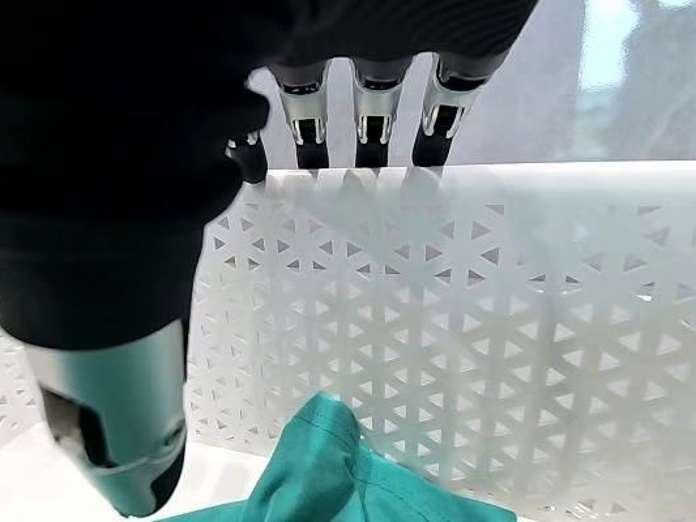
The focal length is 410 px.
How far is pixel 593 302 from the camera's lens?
145 millimetres

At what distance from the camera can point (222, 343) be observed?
8.03 inches

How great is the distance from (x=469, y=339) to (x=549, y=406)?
0.131 ft

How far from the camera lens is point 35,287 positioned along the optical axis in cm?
4.8

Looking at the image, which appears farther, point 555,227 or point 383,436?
point 383,436

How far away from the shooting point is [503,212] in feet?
0.448

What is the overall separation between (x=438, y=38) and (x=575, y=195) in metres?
0.074

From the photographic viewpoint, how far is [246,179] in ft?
0.537

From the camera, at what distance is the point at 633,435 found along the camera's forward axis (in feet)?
0.494

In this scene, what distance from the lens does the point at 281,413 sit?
0.683 ft

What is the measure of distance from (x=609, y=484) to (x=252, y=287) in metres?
0.169

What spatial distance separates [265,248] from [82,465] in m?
0.118

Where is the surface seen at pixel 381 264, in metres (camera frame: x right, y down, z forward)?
(0.013, 0.001, 0.162)

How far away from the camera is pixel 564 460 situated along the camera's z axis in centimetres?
16.7

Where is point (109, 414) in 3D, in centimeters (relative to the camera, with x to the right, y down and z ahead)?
(-3.6, 2.3, 6.0)

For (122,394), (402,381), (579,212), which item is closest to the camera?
(122,394)

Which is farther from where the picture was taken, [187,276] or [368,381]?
[368,381]
